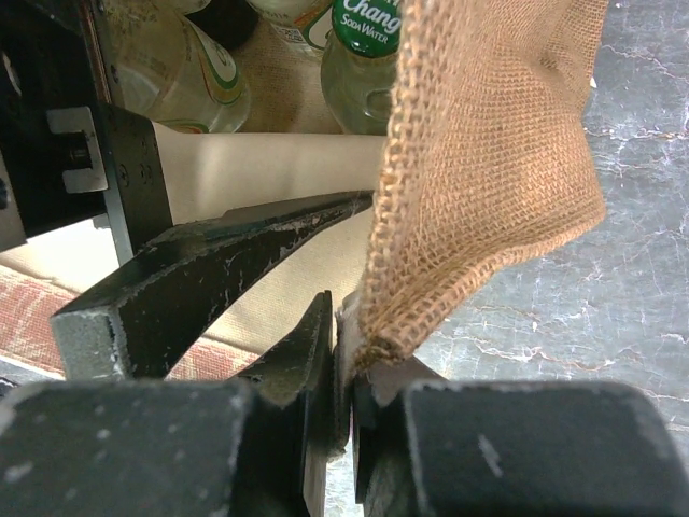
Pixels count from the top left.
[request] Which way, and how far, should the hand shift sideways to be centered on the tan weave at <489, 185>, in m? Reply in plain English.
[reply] Measured left/right from the fingertips, the tan weave at <489, 185> sits 0.049 m right.
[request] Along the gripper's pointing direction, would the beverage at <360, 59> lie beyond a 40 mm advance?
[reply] yes
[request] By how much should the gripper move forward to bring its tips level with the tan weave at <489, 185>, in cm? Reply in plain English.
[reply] The remaining forward travel before the fingers are even with the tan weave at <489, 185> is 2.4 cm.
